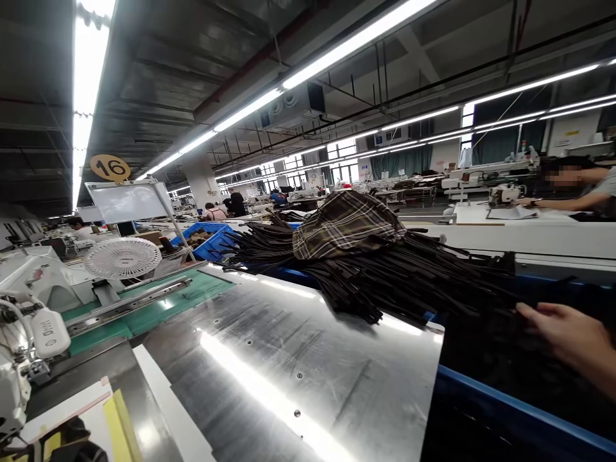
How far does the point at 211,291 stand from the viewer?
61.4cm

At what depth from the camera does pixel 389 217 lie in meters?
0.69

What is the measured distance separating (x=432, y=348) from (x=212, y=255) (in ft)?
4.15

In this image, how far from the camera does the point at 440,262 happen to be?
0.65 metres

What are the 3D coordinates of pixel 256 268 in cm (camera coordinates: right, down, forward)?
(-22.4, 21.2, 83.5)

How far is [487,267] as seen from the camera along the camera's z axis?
762 mm

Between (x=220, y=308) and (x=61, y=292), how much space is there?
574mm

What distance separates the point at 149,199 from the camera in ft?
2.78

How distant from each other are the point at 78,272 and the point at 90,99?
1.92 metres

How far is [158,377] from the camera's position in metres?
0.31

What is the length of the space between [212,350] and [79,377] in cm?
24.8

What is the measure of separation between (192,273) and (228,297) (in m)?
0.33

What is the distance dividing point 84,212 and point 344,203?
3070 millimetres

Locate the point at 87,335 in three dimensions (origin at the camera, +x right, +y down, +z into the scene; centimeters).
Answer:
(-55.9, 35.4, 42.8)

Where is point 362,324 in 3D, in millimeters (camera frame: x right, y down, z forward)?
(105, 252, 436)

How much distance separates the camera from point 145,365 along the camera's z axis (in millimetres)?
331

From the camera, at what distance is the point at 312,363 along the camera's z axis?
339 mm

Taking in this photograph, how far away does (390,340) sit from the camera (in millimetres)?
393
